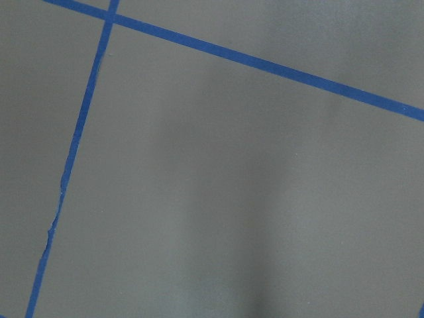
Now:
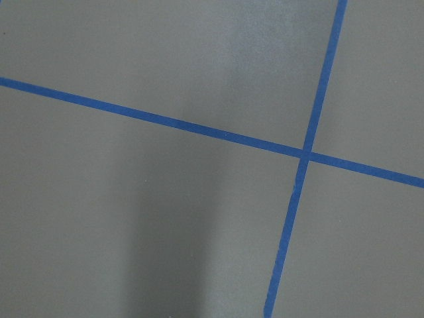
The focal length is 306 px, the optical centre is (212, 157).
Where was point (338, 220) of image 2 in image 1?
out of view
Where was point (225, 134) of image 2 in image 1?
[402, 107]
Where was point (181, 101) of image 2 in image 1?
[351, 62]
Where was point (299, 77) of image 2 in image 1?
out of view
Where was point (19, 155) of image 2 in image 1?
[154, 112]
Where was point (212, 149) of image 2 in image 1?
[383, 124]
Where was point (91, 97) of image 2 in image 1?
[240, 50]
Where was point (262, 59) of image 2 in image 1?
out of view
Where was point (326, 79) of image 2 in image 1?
out of view
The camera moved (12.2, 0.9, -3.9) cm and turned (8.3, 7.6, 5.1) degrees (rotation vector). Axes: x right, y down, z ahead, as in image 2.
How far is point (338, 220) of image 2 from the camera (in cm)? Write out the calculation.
Same point in image 1: out of view, so can't triangulate
Depth by eye ≈ 34.4 cm
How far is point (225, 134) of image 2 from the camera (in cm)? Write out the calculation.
Same point in image 1: (402, 107)
Lens distortion: small
With the camera's turn undone = (402, 107) rotated by (-8.3, -7.6, -5.1) degrees = (345, 140)
Disparity in x = 345 − 225 = 120 px
Pixels from centre = 345 − 212 = 133 px
Depth = (focal length × move right − pixels from centre × move ahead) / disparity = (306 × 12.2 − 133 × (-3.9)) / 120 = (3733.2 − (-518.7)) / 120 = 4251.9 / 120 = 35.4 cm
